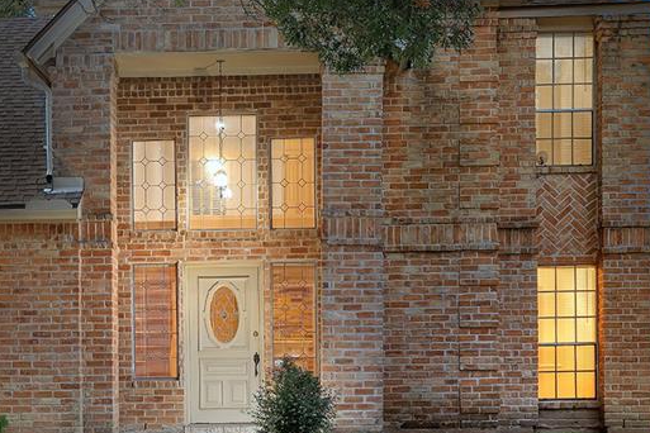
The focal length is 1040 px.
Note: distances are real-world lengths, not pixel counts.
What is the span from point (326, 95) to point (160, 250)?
11.4ft

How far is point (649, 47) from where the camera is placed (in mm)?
16537

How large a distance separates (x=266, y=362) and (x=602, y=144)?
6.12 m

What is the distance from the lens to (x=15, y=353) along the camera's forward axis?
1454cm

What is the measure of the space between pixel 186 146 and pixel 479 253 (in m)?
4.69

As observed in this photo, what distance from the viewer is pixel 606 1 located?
1641 cm

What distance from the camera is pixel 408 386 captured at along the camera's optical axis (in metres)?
15.6

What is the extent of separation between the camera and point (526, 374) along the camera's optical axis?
1601 centimetres

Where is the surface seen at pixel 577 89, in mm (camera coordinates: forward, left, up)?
(16820, -3895, 1972)

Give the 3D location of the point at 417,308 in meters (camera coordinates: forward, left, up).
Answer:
(15.66, -1.36, -1.37)

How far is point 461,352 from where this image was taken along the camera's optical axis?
1566cm

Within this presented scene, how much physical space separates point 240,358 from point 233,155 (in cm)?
313

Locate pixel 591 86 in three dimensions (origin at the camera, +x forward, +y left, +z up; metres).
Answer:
(16.80, -4.10, 2.01)

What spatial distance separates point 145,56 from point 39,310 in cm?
394

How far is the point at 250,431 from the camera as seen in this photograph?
15452 millimetres

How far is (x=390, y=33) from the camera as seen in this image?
1085 cm

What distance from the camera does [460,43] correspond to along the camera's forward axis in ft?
36.4

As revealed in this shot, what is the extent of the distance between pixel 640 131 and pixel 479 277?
3.43 metres
